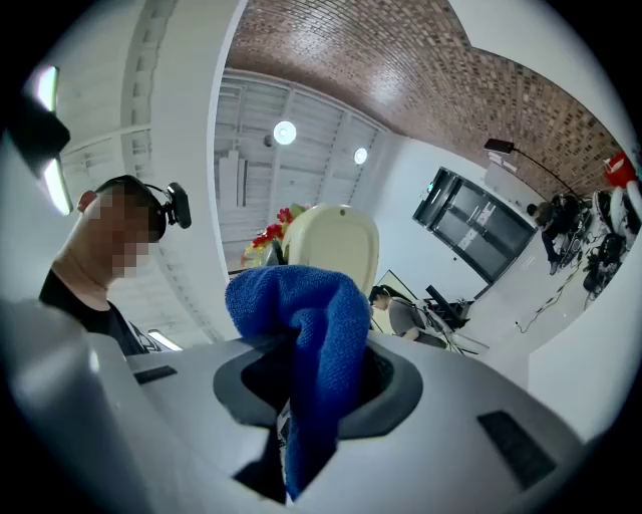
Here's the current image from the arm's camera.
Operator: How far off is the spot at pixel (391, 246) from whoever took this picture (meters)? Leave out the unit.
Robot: 5.41
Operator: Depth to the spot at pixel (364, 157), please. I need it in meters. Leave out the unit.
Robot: 4.41
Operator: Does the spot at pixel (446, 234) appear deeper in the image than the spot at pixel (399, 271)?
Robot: No.
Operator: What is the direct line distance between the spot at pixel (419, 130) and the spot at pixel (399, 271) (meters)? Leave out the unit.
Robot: 4.56
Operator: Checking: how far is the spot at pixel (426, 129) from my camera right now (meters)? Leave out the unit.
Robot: 2.58
